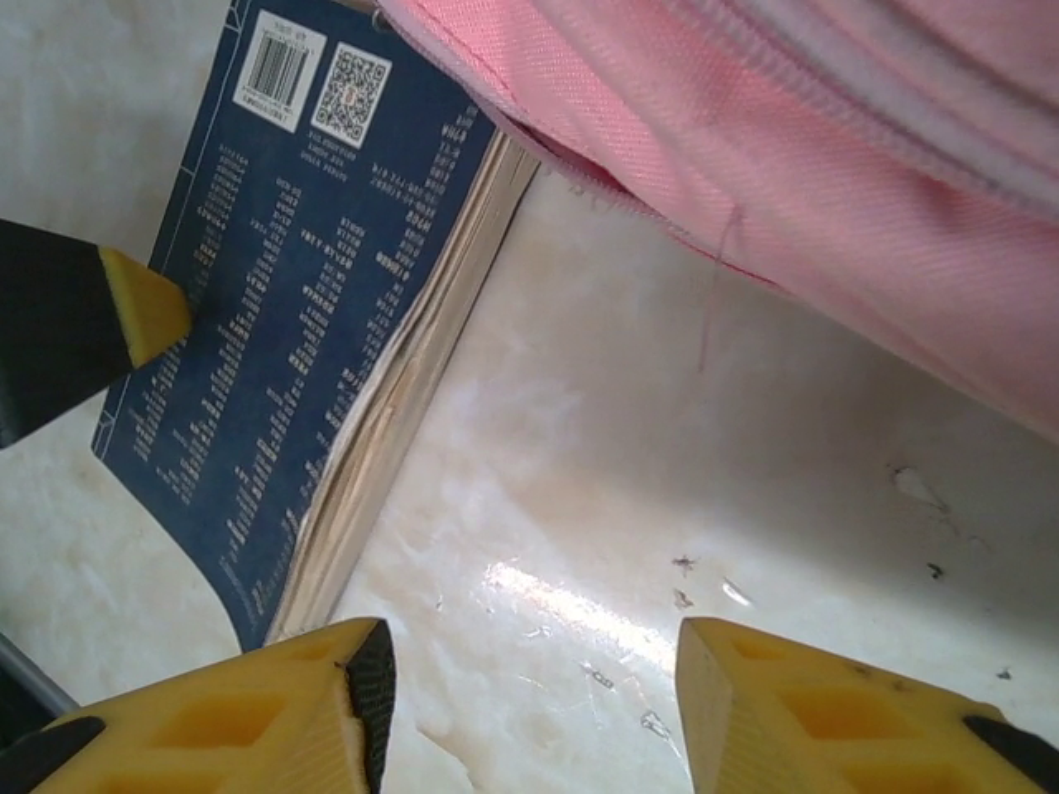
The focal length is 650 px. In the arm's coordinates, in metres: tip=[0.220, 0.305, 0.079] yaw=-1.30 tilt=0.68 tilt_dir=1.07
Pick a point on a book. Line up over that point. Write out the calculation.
Book: at (315, 331)
Going straight down, the gripper lands at: (684, 546)
Offset right in the picture ≈ -0.115 m
Offset up in the picture ≈ 0.056 m
Picture right, in the arm's axes = (cos(yaw), sin(yaw)) = (cos(-1.30), sin(-1.30)) = (0.267, -0.964)
Picture up, in the arm's axes = (-sin(yaw), cos(yaw)) = (0.964, 0.267)
Move = offset right × picture right + offset up × picture up = -0.115 × (0.267, -0.964) + 0.056 × (0.964, 0.267) = (0.023, 0.126) m
Target = tip + move = (0.220, 0.305) + (0.023, 0.126) = (0.243, 0.431) m
Distance to move = √(0.023² + 0.126²) = 0.128 m
Already lined up (within 0.02 m)? 0.128 ≥ 0.02, so no
